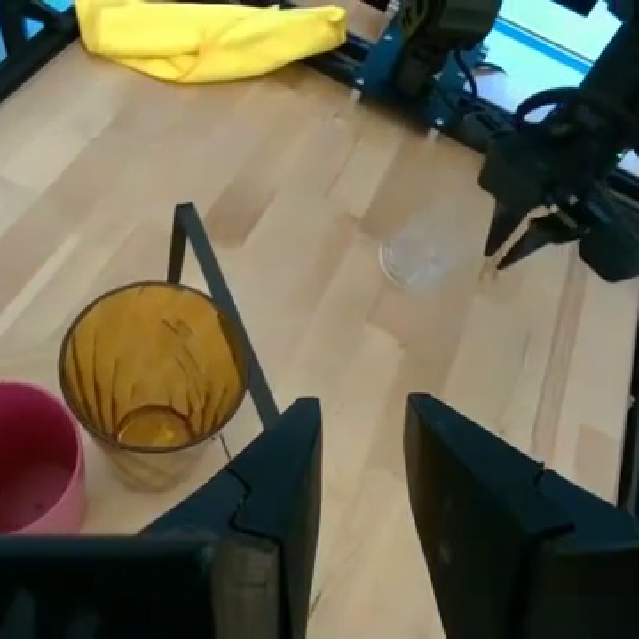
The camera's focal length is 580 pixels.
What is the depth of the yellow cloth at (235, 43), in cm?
67.7
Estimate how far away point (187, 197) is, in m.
0.577
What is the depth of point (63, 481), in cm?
36.9
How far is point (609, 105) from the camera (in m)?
0.384
